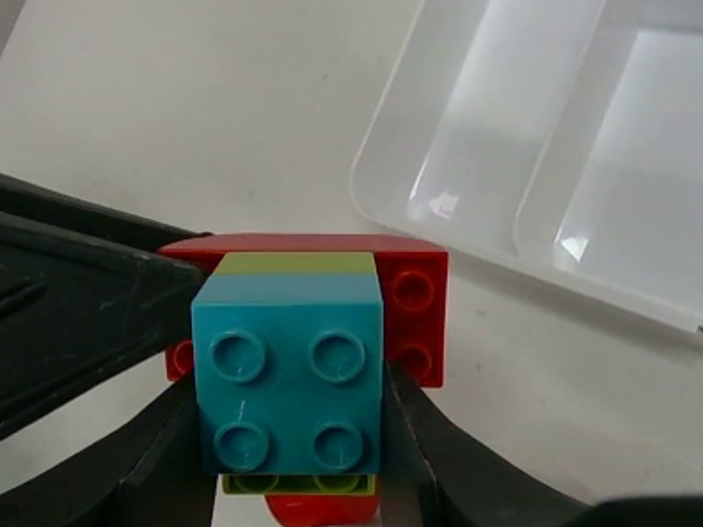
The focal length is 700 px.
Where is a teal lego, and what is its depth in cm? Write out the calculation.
Location: (286, 343)
Edges: (287, 274), (287, 472)
Size in the image = 472 − 274 = 198 px
Physical size ≈ 3.5 cm
Distance from the camera = focal length × physical size / size in the image = 700 × 3.5 / 198 = 12.4 cm
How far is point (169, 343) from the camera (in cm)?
14.8
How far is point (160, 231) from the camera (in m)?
0.168
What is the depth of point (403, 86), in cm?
27.2
